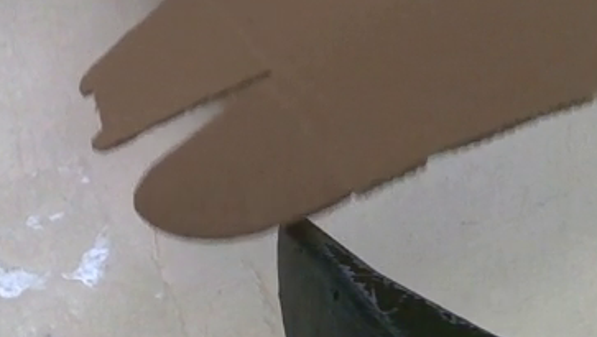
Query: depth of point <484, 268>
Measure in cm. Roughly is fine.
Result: Looks like 36 centimetres.
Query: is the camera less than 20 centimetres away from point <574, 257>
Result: Nope.
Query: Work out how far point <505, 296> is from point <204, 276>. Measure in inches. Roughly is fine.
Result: Roughly 6 inches.
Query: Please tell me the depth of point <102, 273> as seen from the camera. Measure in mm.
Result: Somewhere near 313 millimetres.
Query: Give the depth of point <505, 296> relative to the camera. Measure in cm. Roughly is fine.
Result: The camera is 37 centimetres from point <505, 296>.
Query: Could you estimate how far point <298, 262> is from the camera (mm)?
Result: Depth: 133 millimetres.
